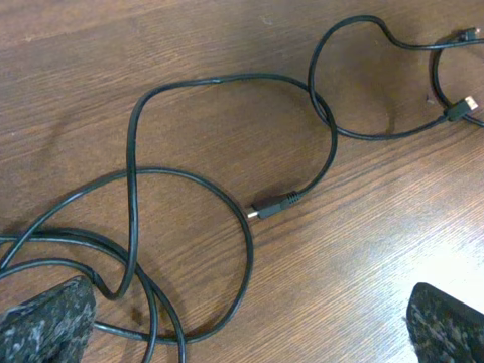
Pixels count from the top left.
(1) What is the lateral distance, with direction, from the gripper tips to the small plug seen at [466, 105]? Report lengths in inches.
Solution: It's 9.4 in right.
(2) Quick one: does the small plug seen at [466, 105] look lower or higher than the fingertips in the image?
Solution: In the image, the small plug seen at [466, 105] appears higher than the fingertips.
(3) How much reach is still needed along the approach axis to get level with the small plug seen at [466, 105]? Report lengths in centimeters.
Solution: 30.3 cm in the pointing direction.
